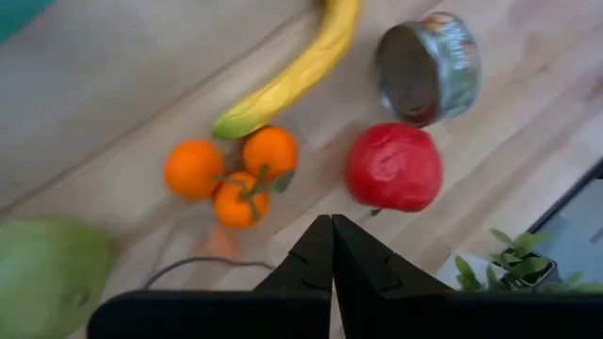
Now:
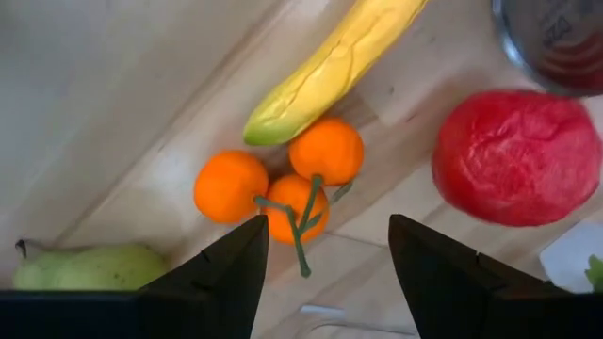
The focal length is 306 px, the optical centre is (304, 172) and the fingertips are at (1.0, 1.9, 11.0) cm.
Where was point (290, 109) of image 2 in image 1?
[251, 110]
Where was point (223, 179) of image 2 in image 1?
[194, 155]
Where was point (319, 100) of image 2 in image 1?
[272, 106]
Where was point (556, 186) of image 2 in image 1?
[420, 179]
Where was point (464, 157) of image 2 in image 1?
[368, 162]
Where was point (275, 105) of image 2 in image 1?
[240, 107]
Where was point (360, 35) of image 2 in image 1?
[300, 71]
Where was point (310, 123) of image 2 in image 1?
[262, 125]
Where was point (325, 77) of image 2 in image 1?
[277, 93]
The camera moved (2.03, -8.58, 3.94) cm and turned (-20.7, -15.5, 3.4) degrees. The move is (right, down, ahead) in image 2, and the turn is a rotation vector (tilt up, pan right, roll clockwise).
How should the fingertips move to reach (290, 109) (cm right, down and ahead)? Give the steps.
Same point in image 1: (251, 110)
Lens distortion: small
Without the rotation = (251, 110) rotated by (20.7, 15.5, -3.4) degrees = (326, -18)
Parallax in y = -18 - 109 = -127 px
Pixels from centre = -18 - 172 = -190 px
Depth = (focal length · move down - pixels from centre · move ahead) / parallax = (306 · (-8.58) - (-190) · 3.94) / (-127) = (-2625.48 - (-748.6)) / (-127) = -1876.88 / (-127) = 14.8 cm
Right of the camera = (x - centre x) · depth / focal length = (290 - 304) · 14.8 / 306 = -0.7 cm
Down from the camera = (y - centre y) · depth / focal length = (109 - 172) · 14.8 / 306 = -3.0 cm
From the fingertips = (right, down, depth) - fingertips = (-0.7, -3.0, 14.8) - (1.0, 1.9, 11.0) = (-1.7, -4.9, 3.8) cm
Would closing now pinch that exact spot? no
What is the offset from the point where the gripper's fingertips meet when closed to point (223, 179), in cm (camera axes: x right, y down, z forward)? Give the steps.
Same point in image 1: (194, 155)
Lens distortion: small
Without the rotation = (194, 155) rotated by (20.7, 15.5, -3.4) degrees = (272, 45)
Parallax in y = 45 - 179 = -134 px
Pixels from centre = 45 - 172 = -127 px
Depth = (focal length · move down - pixels from centre · move ahead) / parallax = (306 · (-8.58) - (-127) · 3.94) / (-134) = (-2625.48 - (-500.38)) / (-134) = -2125.1 / (-134) = 15.9 cm
Right of the camera = (x - centre x) · depth / focal length = (223 - 304) · 15.9 / 306 = -4.2 cm
Down from the camera = (y - centre y) · depth / focal length = (179 - 172) · 15.9 / 306 = 0.4 cm
From the fingertips = (right, down, depth) - fingertips = (-4.2, 0.4, 15.9) - (1.0, 1.9, 11.0) = (-5.2, -1.5, 4.9) cm
Would closing now pinch that exact spot? no
